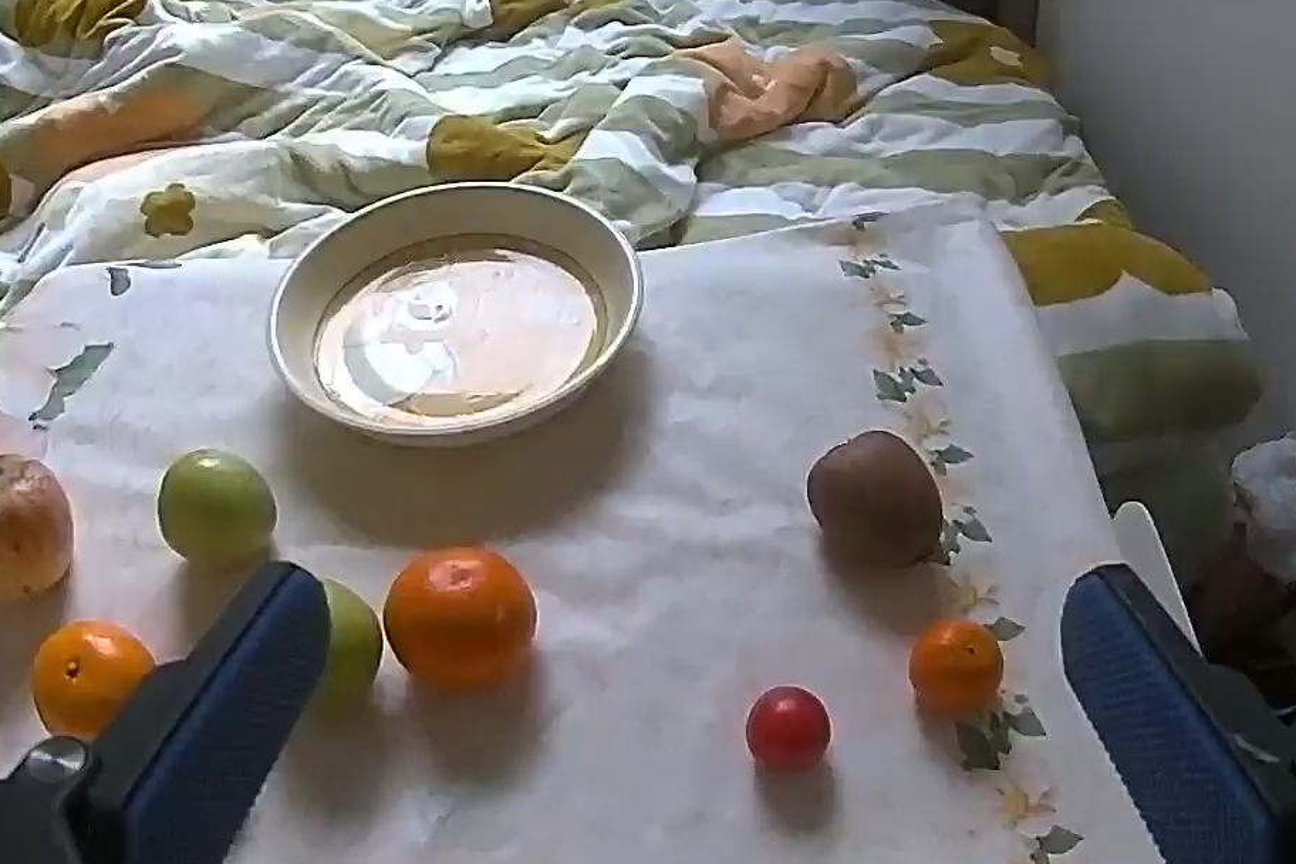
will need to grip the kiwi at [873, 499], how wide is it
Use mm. 52
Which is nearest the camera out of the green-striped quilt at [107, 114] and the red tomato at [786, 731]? red tomato
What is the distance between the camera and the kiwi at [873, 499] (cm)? 35.3
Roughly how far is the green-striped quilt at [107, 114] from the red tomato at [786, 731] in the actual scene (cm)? 103.9
